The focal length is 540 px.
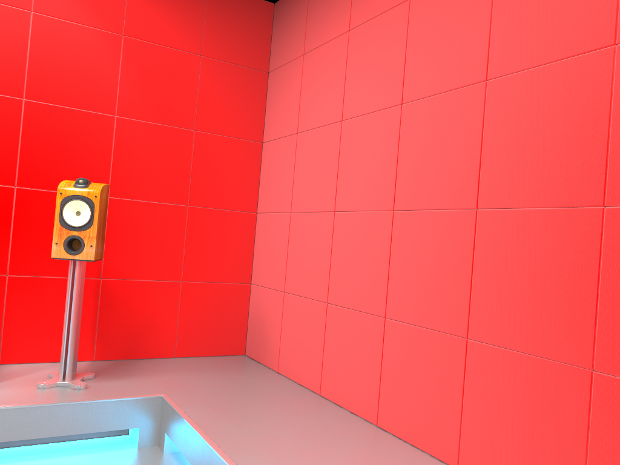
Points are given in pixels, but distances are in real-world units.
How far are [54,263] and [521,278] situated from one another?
256cm

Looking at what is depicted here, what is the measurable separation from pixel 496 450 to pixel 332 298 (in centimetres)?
119

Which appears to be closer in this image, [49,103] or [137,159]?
[49,103]

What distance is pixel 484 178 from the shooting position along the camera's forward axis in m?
2.05

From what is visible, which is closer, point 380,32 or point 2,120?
point 380,32

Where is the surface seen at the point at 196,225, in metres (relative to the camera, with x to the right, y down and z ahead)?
(-0.75, -0.05, 3.57)

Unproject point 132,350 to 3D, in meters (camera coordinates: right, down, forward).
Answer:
(-1.11, 0.74, 3.37)

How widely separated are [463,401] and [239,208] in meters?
2.14

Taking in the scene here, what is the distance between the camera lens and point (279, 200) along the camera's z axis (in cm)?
351

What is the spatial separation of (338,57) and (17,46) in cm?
180

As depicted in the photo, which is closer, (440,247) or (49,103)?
(440,247)

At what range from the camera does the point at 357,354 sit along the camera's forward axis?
265 cm

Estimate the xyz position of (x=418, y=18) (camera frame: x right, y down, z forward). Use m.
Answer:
(0.49, -0.98, 2.46)

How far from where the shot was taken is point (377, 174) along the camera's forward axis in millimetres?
2626

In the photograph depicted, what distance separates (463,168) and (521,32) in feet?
1.74

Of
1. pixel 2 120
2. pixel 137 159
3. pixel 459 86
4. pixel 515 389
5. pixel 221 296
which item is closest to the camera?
pixel 515 389

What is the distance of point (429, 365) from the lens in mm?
2220

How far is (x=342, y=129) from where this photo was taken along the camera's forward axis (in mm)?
2925

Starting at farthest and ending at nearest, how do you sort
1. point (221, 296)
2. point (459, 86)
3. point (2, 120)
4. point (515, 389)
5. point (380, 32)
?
point (221, 296) → point (2, 120) → point (380, 32) → point (459, 86) → point (515, 389)

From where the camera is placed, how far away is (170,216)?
137 inches

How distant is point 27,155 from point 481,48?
2.48m

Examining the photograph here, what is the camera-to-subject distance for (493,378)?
76.3 inches

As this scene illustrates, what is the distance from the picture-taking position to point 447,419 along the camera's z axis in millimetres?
2110
